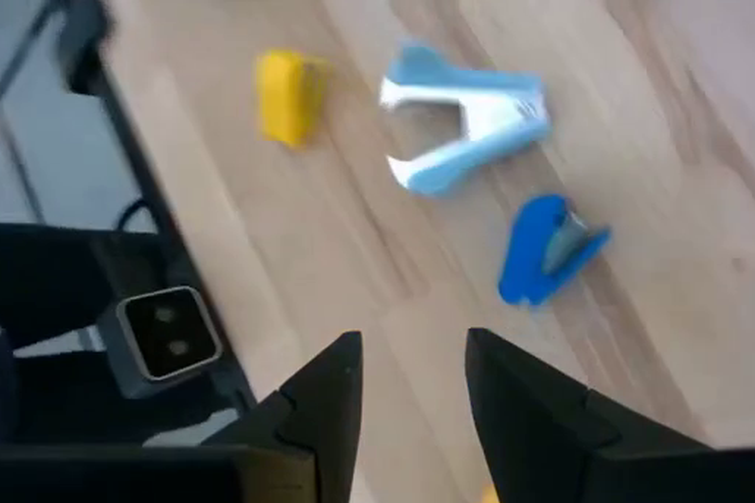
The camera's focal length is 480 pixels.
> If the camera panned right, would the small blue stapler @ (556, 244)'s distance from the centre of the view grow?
no
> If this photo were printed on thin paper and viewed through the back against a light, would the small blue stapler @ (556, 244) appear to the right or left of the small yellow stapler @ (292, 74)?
left
